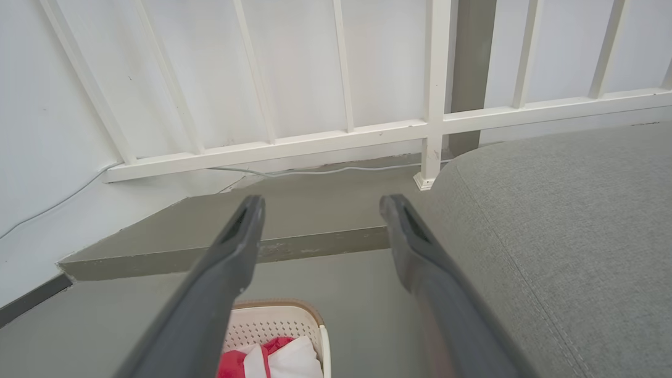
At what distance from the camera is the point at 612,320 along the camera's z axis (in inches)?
8.87

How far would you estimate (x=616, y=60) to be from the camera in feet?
2.409

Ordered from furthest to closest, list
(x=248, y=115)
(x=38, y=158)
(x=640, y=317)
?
(x=248, y=115) > (x=38, y=158) > (x=640, y=317)

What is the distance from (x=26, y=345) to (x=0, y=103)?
545 millimetres

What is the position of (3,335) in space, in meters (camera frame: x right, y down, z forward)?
(-0.804, 0.360, 0.647)

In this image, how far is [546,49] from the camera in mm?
742

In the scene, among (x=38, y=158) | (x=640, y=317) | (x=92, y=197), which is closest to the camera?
(x=640, y=317)

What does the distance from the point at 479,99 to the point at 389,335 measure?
0.711 meters

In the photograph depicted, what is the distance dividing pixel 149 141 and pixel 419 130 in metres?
0.724

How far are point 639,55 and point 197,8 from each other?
3.676 feet

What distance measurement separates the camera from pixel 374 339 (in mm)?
569

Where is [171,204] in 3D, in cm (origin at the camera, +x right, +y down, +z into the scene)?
(-50.8, 4.9, 90.8)

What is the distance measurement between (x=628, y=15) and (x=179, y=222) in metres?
1.231

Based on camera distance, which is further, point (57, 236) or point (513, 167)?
point (57, 236)

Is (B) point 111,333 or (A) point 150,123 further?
(A) point 150,123

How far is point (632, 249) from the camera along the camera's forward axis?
0.847 feet

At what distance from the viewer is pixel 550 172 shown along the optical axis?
1.196ft

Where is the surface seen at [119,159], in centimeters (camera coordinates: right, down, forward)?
(-57.8, -7.9, 76.1)

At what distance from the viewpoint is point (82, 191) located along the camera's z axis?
720 mm

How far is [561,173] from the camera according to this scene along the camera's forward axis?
35.5 centimetres

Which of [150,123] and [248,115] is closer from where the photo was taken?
[150,123]

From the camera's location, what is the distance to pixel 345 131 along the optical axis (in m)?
0.743

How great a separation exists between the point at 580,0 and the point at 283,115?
0.805 m
